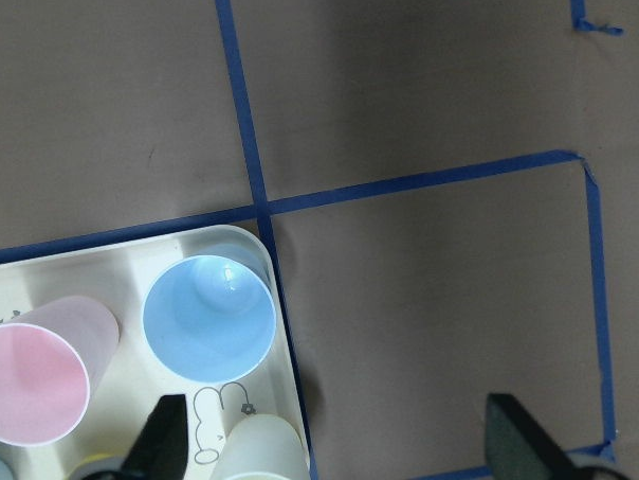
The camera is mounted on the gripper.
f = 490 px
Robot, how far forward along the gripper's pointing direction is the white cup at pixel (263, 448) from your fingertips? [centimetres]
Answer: Still 15cm.
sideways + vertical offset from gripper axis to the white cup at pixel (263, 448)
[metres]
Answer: The gripper should go 0.04m to the left and 0.11m down.
